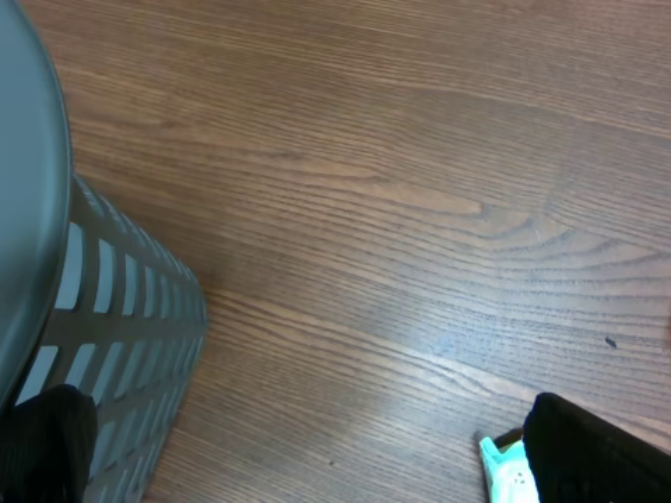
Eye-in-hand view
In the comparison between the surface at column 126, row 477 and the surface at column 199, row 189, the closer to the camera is the surface at column 126, row 477.
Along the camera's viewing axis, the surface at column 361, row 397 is 33.8 cm out.
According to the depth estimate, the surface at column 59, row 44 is 40.5 cm from the camera.
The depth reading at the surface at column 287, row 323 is 34.9 cm.
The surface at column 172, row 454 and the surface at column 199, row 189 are 21.0 cm apart.
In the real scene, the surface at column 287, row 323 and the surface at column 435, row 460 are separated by 14.6 cm, point to point.
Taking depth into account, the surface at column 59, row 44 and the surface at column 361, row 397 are 41.5 cm apart.
